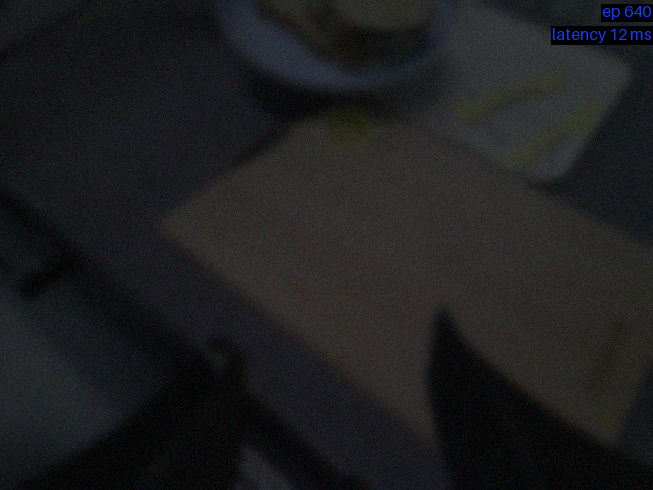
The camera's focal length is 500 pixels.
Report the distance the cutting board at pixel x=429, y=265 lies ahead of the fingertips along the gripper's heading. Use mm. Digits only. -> 240
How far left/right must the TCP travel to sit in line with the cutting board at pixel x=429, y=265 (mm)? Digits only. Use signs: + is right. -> 73
